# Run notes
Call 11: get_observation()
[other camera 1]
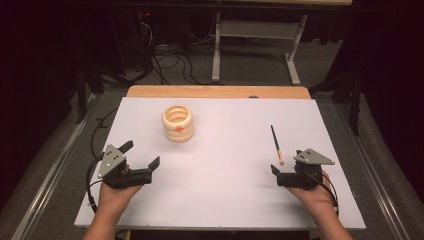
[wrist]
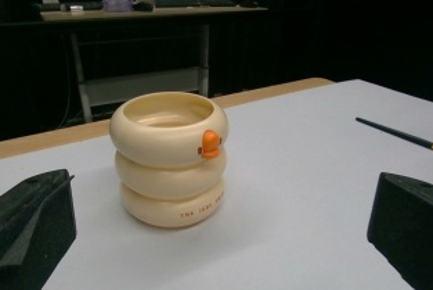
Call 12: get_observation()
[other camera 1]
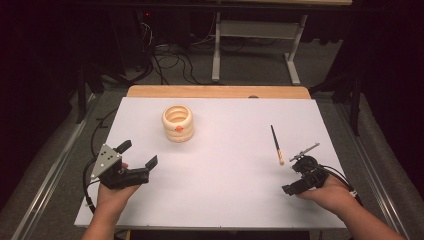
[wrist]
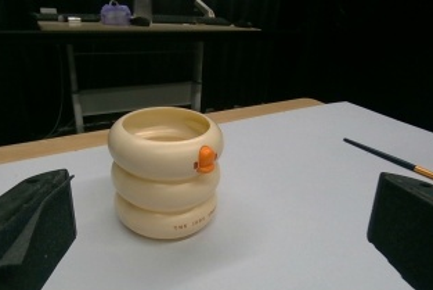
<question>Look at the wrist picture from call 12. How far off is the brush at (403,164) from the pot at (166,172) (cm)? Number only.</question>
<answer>37.2</answer>
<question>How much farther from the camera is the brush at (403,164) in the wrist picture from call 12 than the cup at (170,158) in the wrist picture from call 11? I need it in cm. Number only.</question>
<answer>19.6</answer>
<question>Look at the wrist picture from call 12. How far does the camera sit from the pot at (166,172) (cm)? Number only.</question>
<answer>23.6</answer>
